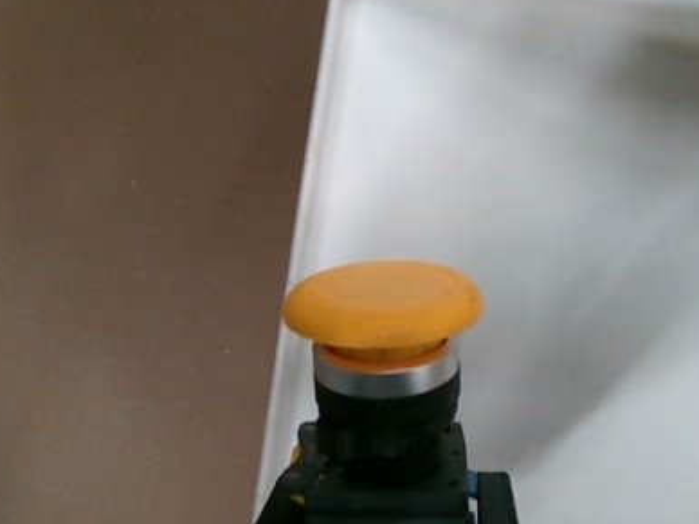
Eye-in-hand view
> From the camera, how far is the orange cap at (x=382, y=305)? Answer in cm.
The camera is 13.4cm from the orange cap at (x=382, y=305).
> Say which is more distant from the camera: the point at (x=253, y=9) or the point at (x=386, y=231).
It's the point at (x=253, y=9).
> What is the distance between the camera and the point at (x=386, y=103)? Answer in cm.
About 15.9cm.
